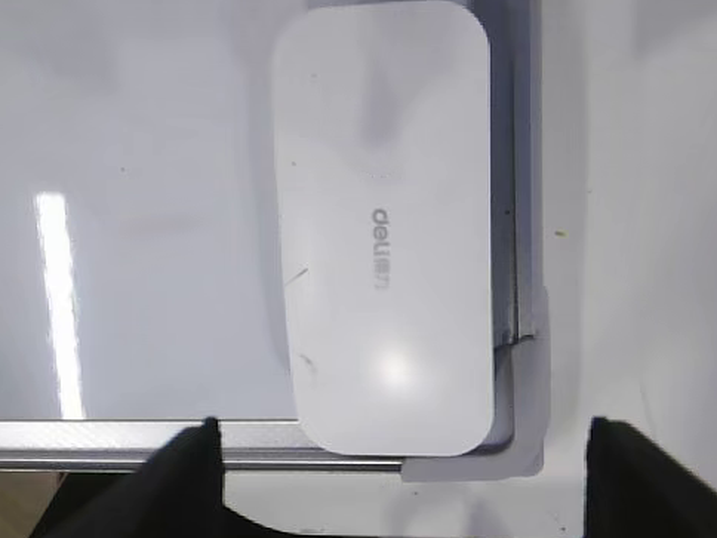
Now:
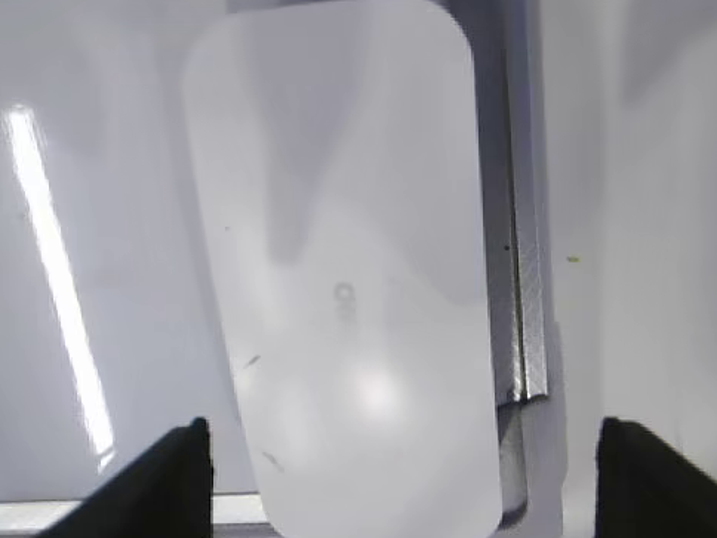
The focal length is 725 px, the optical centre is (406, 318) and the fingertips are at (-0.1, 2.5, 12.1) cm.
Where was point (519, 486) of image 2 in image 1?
[507, 422]
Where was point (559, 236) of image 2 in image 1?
[549, 211]
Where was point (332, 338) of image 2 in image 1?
[369, 271]
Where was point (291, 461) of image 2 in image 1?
[324, 367]
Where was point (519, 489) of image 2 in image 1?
[507, 425]
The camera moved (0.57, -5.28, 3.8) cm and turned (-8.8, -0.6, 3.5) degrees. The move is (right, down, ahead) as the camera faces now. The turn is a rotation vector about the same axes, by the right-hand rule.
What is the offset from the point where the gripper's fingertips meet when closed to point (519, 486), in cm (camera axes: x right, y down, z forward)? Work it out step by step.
In image 1: (507, 422)
Lens distortion: small
Without the rotation = (507, 422) rotated by (8.8, 0.6, -3.5) degrees = (516, 304)
Disparity in y = 304 - 486 = -182 px
Pixels from centre = 304 - 318 = -14 px
Depth = (focal length × move down - pixels from centre × move ahead) / disparity = (725 × (-5.28) - (-14) × 3.8) / (-182) = (-3828 - (-53.2)) / (-182) = -3774.8 / (-182) = 20.7 cm
Right of the camera = (x - centre x) × depth / focal length = (519 - 406) × 20.7 / 725 = 3.2 cm
Down from the camera = (y - centre y) × depth / focal length = (486 - 318) × 20.7 / 725 = 4.8 cm
From the fingertips = (right, down, depth) - fingertips = (3.2, 4.8, 20.7) - (-0.1, 2.5, 12.1) = (3.3, 2.3, 8.6) cm
Is that point where the fingertips would close? no
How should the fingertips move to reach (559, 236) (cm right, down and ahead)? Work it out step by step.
In image 1: (549, 211)
Lens distortion: small
Without the rotation = (549, 211) rotated by (8.8, 0.6, -3.5) degrees = (552, 84)
Disparity in y = 84 - 236 = -152 px
Pixels from centre = 84 - 318 = -234 px
Depth = (focal length × move down - pixels from centre × move ahead) / disparity = (725 × (-5.28) - (-234) × 3.8) / (-152) = (-3828 - (-889.2)) / (-152) = -2938.8 / (-152) = 19.3 cm
Right of the camera = (x - centre x) × depth / focal length = (559 - 406) × 19.3 / 725 = 4.1 cm
Down from the camera = (y - centre y) × depth / focal length = (236 - 318) × 19.3 / 725 = -2.2 cm
From the fingertips = (right, down, depth) - fingertips = (4.1, -2.2, 19.3) - (-0.1, 2.5, 12.1) = (4.2, -4.7, 7.2) cm
Is that point where the fingertips would close? no
